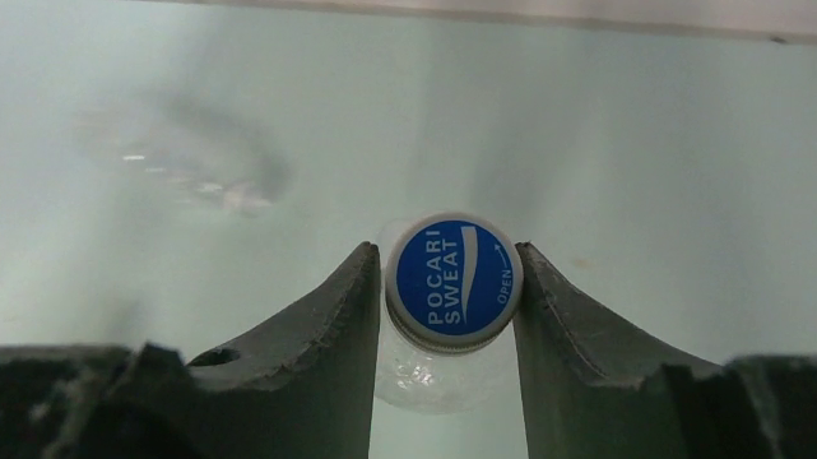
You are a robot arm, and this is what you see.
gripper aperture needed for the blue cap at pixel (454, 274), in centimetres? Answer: approx. 3 cm
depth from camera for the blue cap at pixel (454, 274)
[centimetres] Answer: approx. 12 cm
